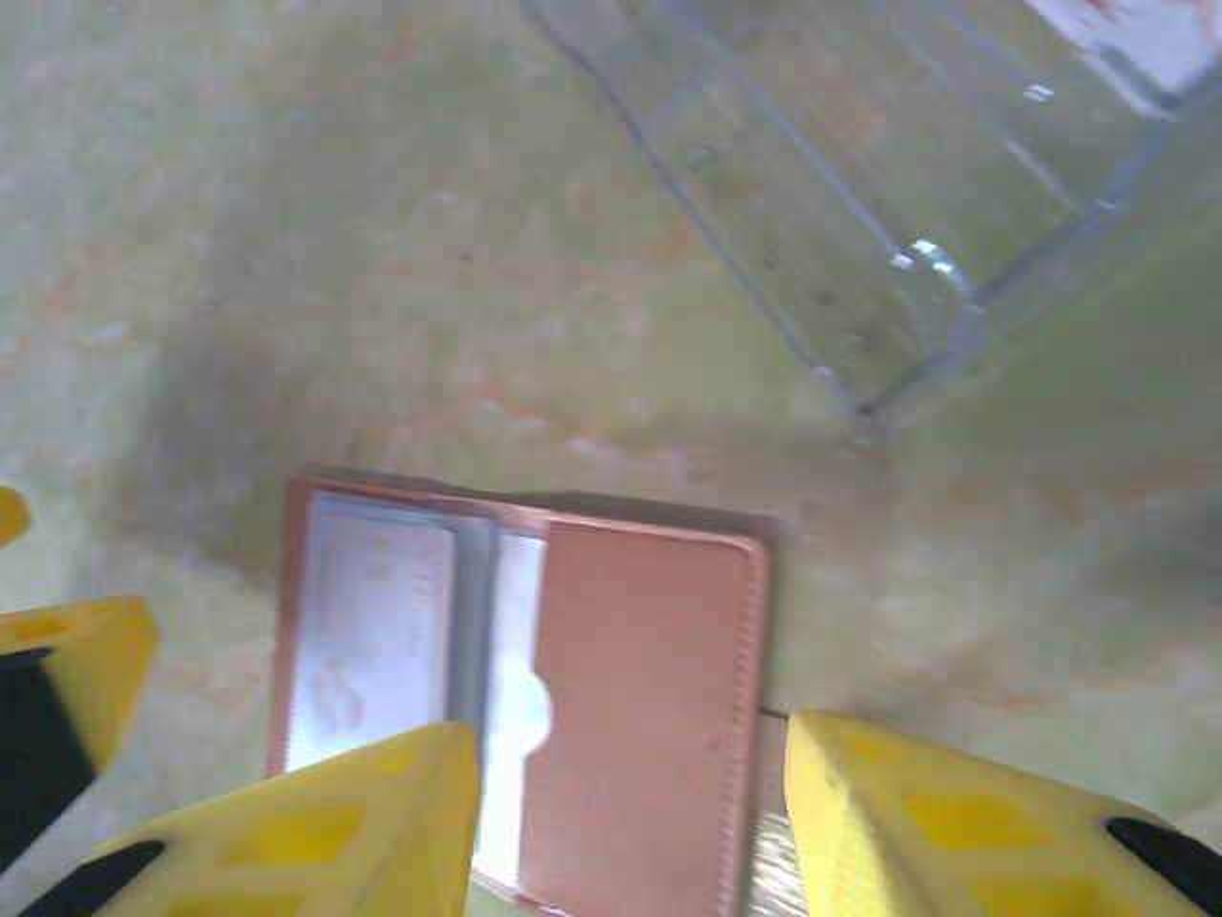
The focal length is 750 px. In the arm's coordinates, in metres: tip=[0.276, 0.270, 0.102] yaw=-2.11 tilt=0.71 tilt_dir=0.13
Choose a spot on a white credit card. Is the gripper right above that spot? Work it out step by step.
White credit card: at (371, 669)
Spot straight below the gripper: (810, 652)
Offset right in the picture ≈ -0.131 m
Offset up in the picture ≈ -0.012 m
Picture right, in the arm's axes = (cos(yaw), sin(yaw)) = (cos(-2.11), sin(-2.11)) = (-0.513, -0.858)
Picture up, in the arm's axes = (-sin(yaw), cos(yaw)) = (0.858, -0.513)
Move = offset right × picture right + offset up × picture up = -0.131 × (-0.513, -0.858) + (-0.012) × (0.858, -0.513) = (0.057, 0.119) m
Goal = tip + move = (0.276, 0.270) + (0.057, 0.119) = (0.333, 0.389) m
Length of the move = √(0.057² + 0.119²) = 0.132 m
Lined up (within 0.02 m)? 0.132 ≥ 0.02, so no
